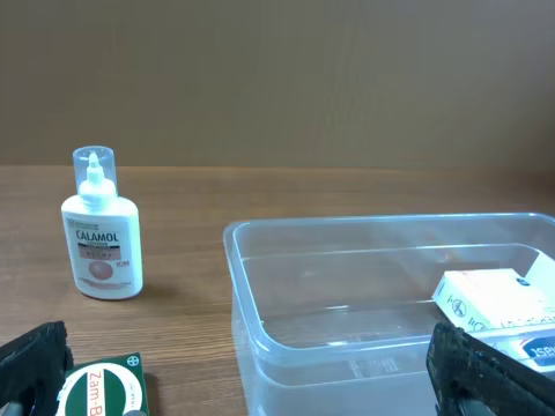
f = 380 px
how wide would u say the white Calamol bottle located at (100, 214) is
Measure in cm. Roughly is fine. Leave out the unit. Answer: 6
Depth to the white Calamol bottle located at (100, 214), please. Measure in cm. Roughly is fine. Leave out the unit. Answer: 29
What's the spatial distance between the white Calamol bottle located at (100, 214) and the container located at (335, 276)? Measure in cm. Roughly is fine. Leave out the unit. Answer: 21
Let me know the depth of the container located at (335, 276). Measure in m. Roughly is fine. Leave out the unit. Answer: 0.34
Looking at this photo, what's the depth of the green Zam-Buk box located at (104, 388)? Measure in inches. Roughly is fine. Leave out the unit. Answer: 9
